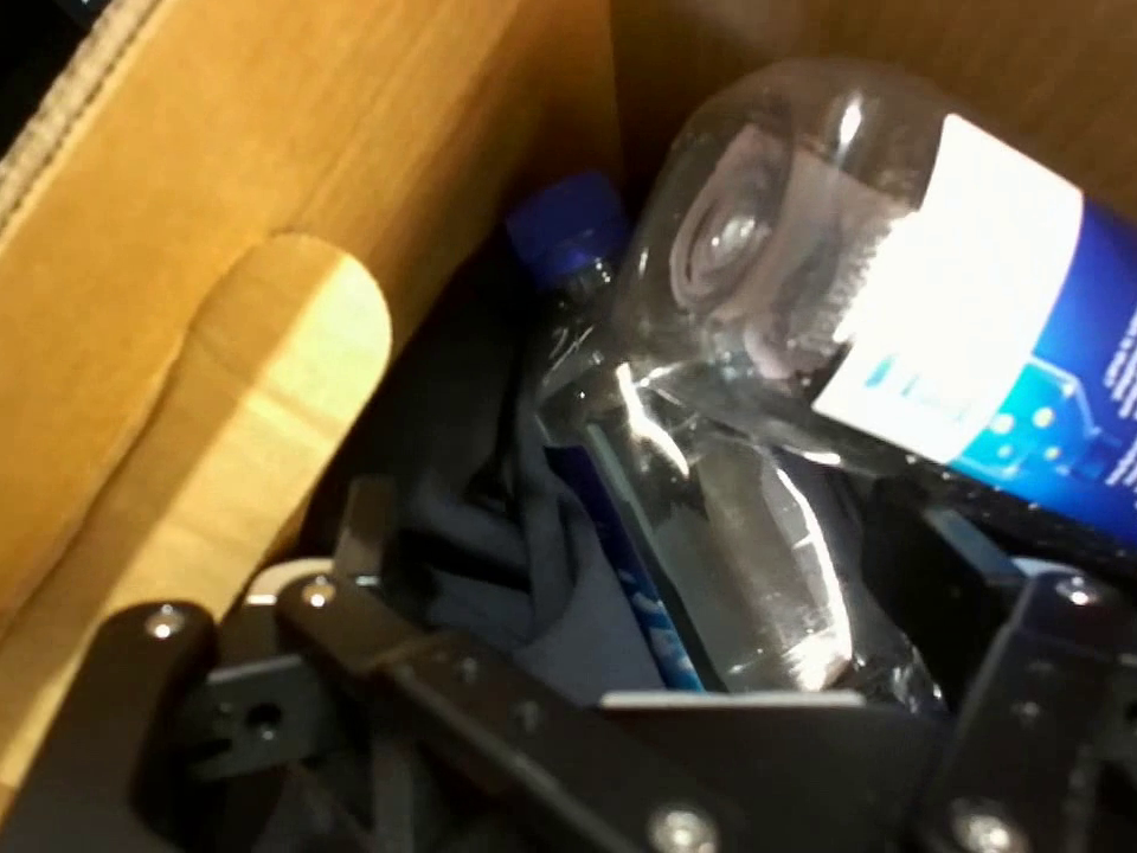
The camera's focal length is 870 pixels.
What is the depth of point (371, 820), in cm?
10.2
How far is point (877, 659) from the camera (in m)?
0.207
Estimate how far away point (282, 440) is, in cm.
14.5
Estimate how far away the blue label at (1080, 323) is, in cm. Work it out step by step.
Real size ≈ 5.0 cm
Endpoints: (1007, 490), (1125, 221)
Apparent size = √((1125 − 1007)² + (490 − 221)²) = 294 px
Depth = focal length × real size / apparent size = 870 × 5.0 / 294 = 14.8 cm
